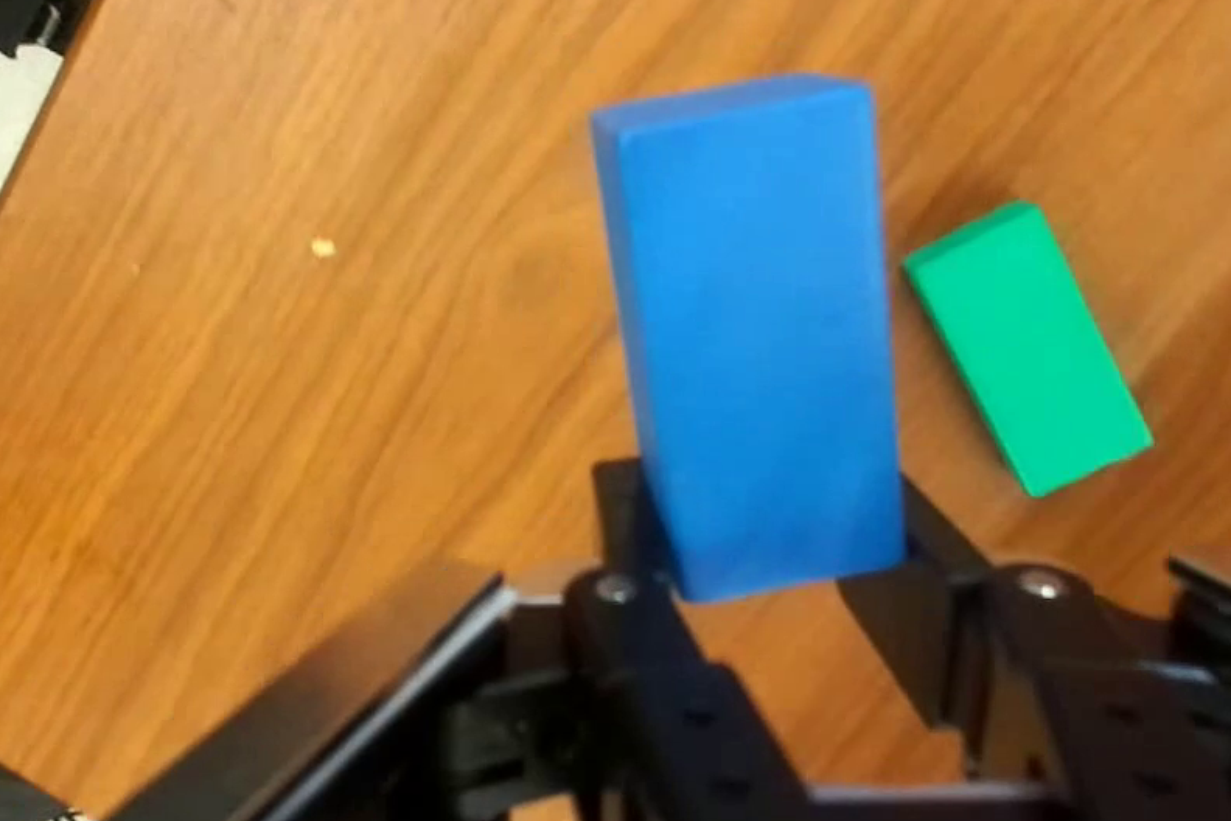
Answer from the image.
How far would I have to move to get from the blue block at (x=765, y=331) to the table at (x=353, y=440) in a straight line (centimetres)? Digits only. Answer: 17.0
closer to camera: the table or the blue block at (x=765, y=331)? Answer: blue block
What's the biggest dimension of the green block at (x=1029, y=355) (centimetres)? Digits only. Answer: 6.2
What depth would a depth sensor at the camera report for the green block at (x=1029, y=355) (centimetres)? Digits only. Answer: 24.2
